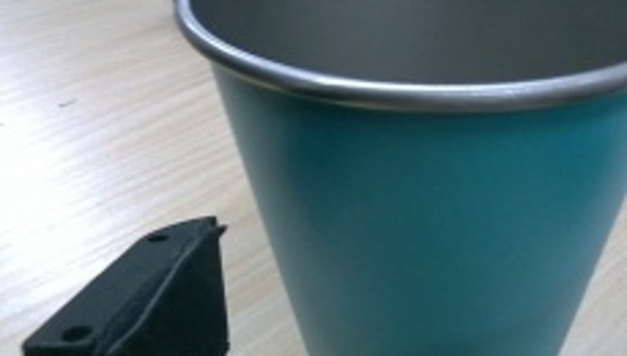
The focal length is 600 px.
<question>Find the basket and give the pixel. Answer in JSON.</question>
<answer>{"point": null}</answer>
